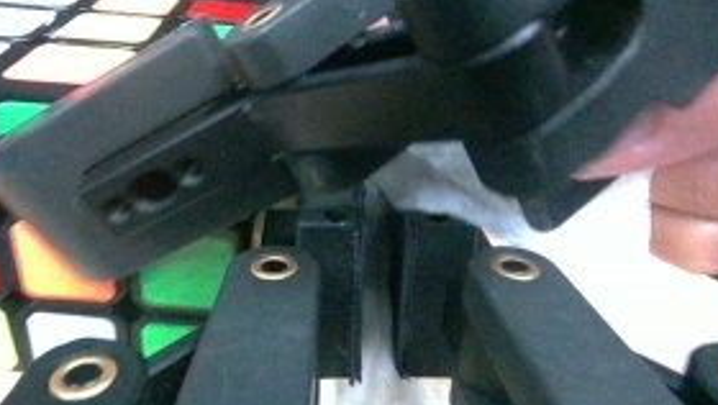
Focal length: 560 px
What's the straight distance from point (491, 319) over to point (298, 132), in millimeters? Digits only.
43

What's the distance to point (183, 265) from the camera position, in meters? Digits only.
0.074

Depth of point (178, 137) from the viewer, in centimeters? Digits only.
4.9

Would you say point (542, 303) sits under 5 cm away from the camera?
Nope.

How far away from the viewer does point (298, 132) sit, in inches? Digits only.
1.9

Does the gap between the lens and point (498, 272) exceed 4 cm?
Yep.

